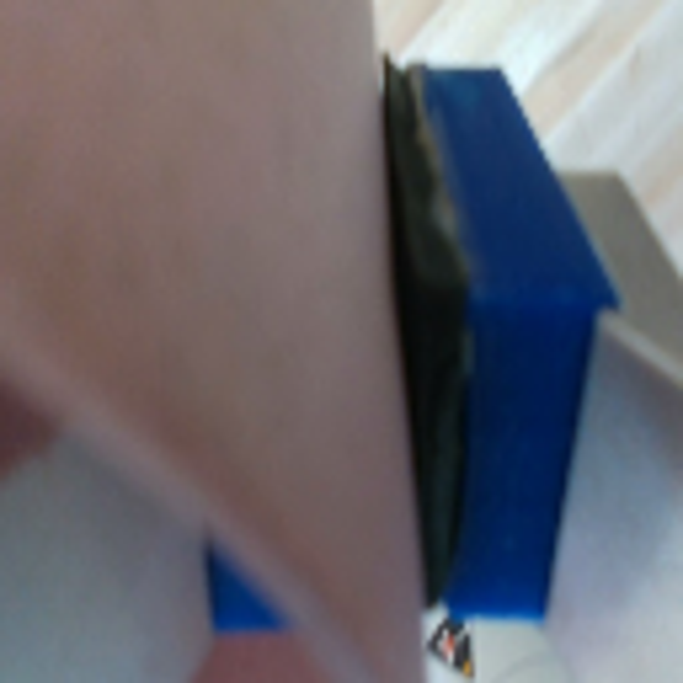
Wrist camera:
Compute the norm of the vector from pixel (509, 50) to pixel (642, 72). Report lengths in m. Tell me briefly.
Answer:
The real-world distance between pixel (509, 50) and pixel (642, 72) is approximately 0.105 meters.
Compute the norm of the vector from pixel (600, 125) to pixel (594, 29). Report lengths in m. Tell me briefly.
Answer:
The real-world distance between pixel (600, 125) and pixel (594, 29) is approximately 0.050 meters.
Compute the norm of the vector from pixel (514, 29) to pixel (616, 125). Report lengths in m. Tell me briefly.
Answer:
The real-world distance between pixel (514, 29) and pixel (616, 125) is approximately 0.101 meters.
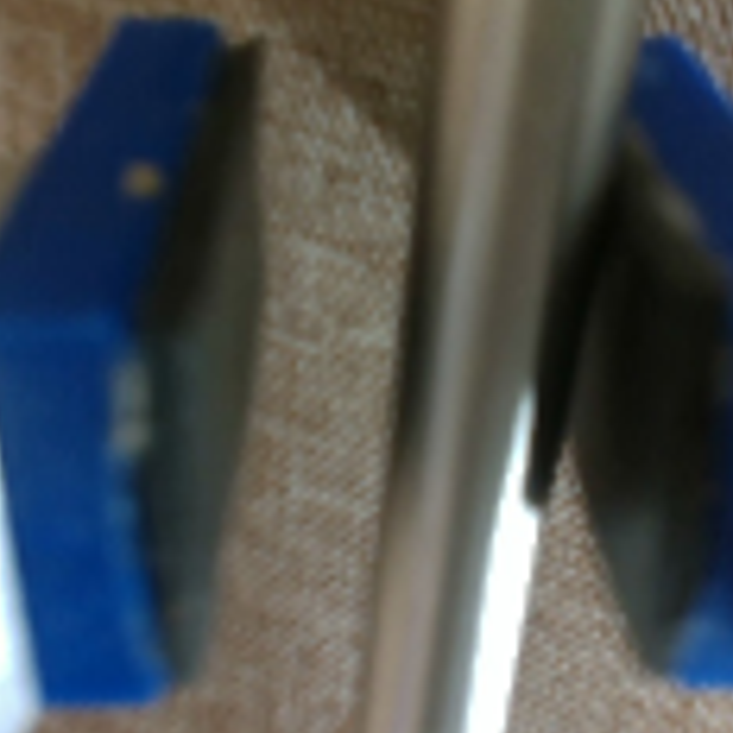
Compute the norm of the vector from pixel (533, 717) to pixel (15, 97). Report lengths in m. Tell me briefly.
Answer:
The real-world distance between pixel (533, 717) and pixel (15, 97) is approximately 0.204 meters.
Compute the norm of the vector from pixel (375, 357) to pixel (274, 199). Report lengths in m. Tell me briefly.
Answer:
The real-world distance between pixel (375, 357) and pixel (274, 199) is approximately 0.043 meters.
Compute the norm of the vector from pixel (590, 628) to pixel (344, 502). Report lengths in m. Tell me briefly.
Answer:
The real-world distance between pixel (590, 628) and pixel (344, 502) is approximately 0.078 meters.
